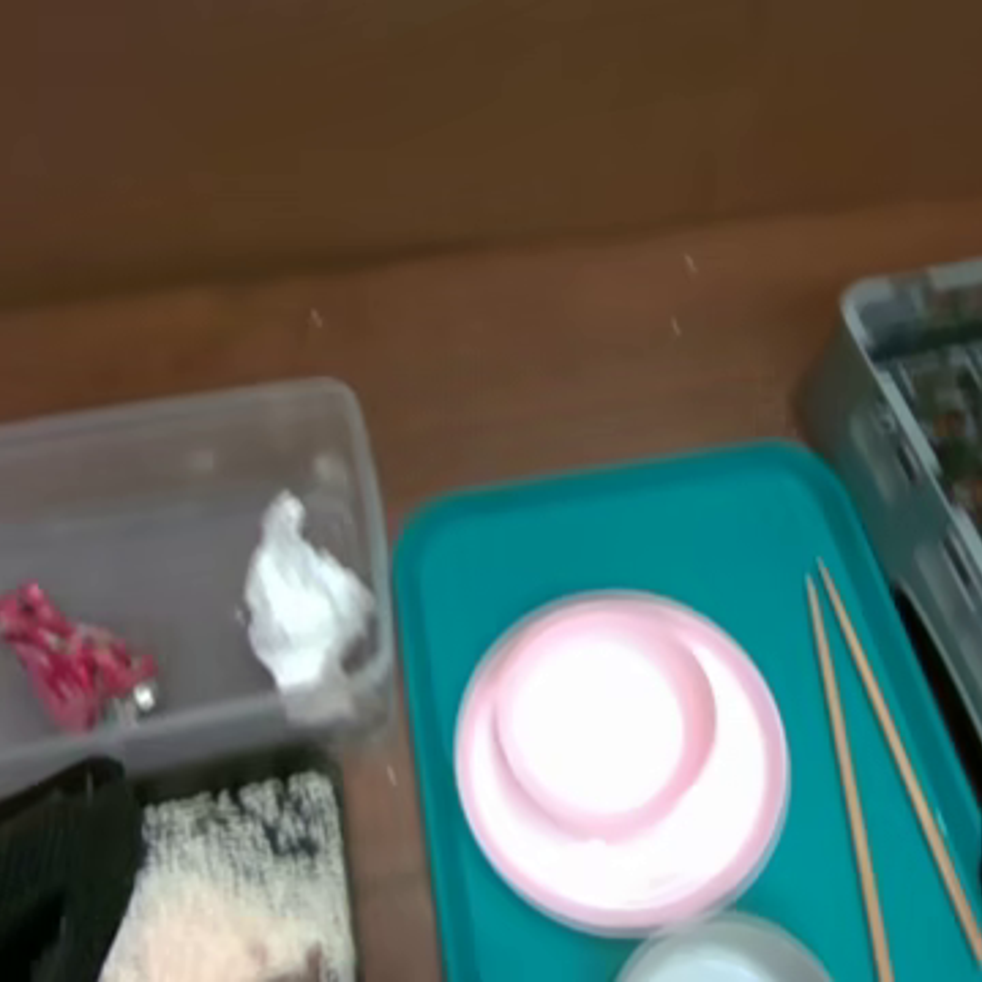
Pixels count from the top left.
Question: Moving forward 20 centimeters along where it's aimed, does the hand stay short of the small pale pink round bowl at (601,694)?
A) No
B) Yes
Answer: B

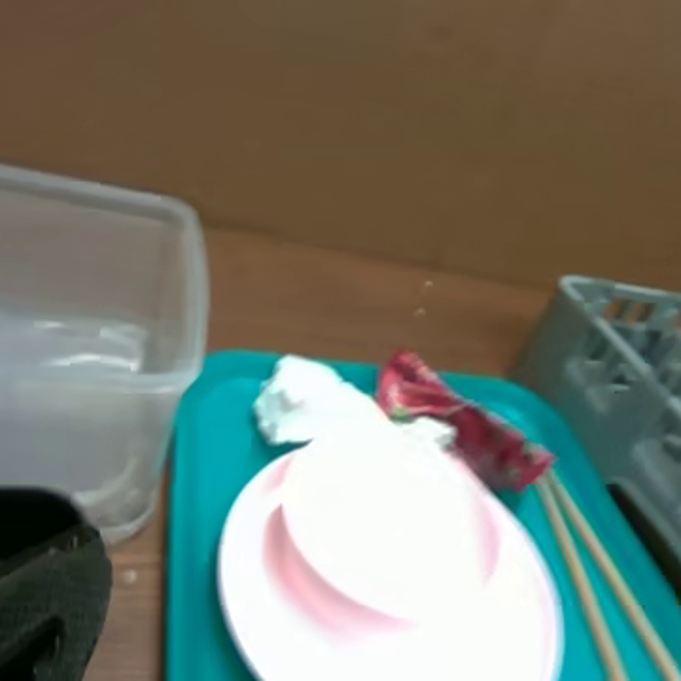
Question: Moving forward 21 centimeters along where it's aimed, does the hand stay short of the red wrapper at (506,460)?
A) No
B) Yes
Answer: B

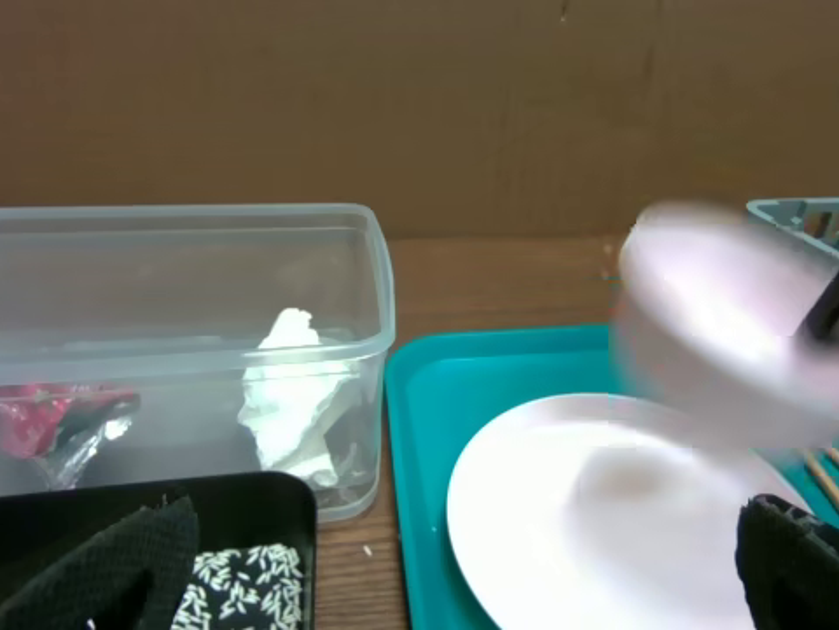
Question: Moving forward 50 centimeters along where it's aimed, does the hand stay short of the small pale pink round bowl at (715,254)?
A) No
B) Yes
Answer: A

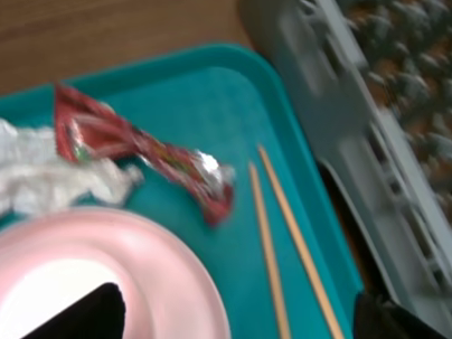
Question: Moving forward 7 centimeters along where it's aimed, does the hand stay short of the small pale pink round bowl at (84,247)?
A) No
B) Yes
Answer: B

